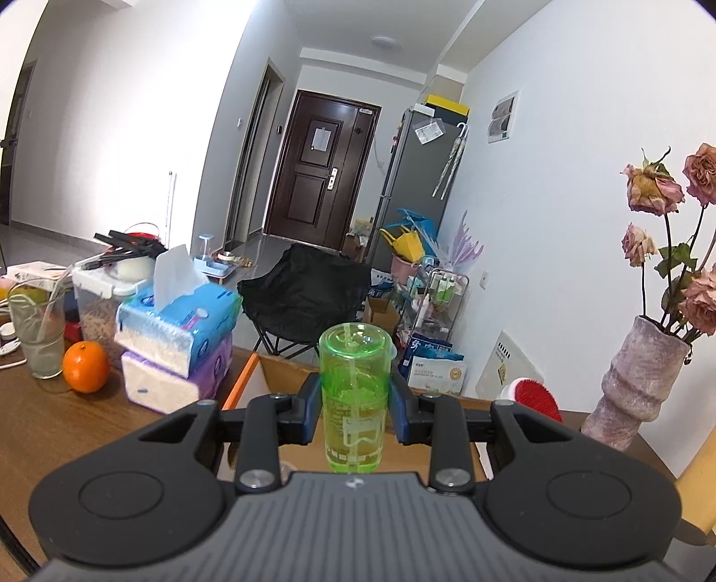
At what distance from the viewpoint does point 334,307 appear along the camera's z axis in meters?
1.568

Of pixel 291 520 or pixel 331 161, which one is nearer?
pixel 291 520

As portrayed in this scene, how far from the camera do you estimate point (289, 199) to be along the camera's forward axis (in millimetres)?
4470

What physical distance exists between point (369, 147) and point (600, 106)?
366.8 centimetres

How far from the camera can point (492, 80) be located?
2.133 metres

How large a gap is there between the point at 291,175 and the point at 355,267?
3261mm

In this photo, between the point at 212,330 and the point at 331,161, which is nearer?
the point at 212,330

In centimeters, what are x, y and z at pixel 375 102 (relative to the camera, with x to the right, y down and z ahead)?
(25.7, -264.6, 397.4)

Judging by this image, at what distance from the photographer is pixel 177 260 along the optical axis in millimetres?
335

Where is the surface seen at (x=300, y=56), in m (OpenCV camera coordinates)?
(-0.741, -3.230, 3.567)

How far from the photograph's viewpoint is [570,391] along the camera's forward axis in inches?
35.44

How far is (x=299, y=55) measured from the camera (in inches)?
138.94

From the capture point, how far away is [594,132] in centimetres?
93.7

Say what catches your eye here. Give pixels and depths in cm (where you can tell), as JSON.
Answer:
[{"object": "glass", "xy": [38, 331]}, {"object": "green see-through bottle", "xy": [356, 394]}, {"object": "open cardboard box", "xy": [287, 374], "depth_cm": 38.5}, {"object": "brown table", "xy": [45, 430]}]

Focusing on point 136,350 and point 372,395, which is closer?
point 372,395

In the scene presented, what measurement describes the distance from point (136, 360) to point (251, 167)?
148.03 inches

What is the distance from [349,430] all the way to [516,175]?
1851mm

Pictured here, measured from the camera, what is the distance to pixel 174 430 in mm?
77
